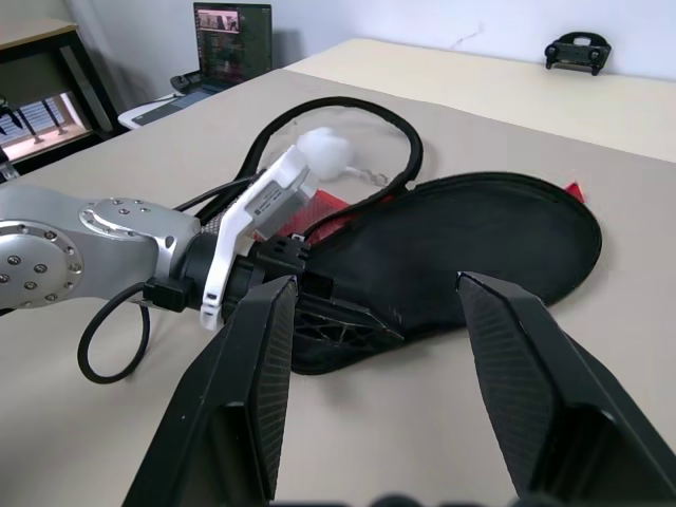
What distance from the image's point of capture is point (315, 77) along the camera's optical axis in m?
0.759

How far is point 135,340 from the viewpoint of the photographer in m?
0.329

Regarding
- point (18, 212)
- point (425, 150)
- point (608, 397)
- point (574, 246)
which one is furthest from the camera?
point (425, 150)

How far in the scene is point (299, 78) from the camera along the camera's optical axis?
76.8cm

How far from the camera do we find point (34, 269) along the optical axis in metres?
0.224

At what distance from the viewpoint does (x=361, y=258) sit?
0.355 meters

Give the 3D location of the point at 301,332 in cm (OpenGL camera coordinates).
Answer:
(-2.1, -5.0, -27.3)

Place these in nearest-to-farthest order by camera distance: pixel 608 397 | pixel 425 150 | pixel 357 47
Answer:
pixel 608 397
pixel 425 150
pixel 357 47

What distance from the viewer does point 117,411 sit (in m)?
0.283

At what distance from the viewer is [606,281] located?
0.304 metres

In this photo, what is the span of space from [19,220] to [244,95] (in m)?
0.593

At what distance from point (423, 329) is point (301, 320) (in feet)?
0.285

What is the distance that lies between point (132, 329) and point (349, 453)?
8.17 inches

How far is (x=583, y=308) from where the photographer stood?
28.9cm

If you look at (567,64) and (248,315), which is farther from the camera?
(567,64)

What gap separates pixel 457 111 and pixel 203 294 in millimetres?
453

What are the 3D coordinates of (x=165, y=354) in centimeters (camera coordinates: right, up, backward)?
(-12.9, -7.5, -31.5)

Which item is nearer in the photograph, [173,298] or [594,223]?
[173,298]

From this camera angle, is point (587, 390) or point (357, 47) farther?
point (357, 47)

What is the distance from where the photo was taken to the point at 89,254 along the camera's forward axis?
234mm

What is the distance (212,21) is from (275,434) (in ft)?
4.509

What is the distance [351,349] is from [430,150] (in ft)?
0.965

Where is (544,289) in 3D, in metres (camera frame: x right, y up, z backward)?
(0.152, -0.024, -0.299)
